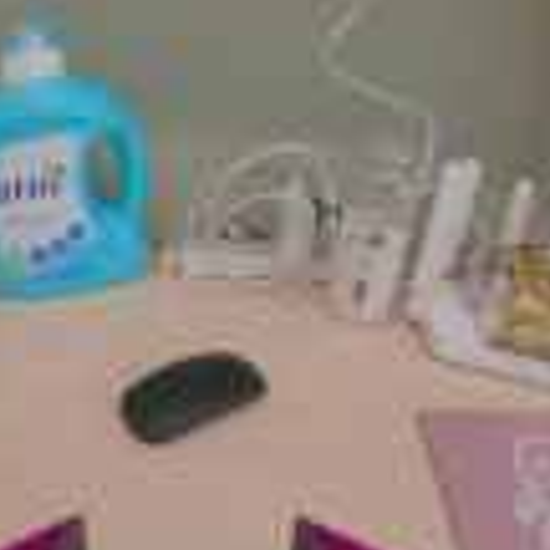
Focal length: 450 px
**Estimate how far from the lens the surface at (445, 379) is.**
39.7 centimeters

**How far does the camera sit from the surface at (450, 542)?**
24.0 centimeters

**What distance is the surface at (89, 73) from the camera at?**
42.9 centimeters

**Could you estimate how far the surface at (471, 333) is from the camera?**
41.6 centimeters

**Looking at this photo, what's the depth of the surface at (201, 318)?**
42.0 centimeters

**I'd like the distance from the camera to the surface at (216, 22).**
42.4 centimeters

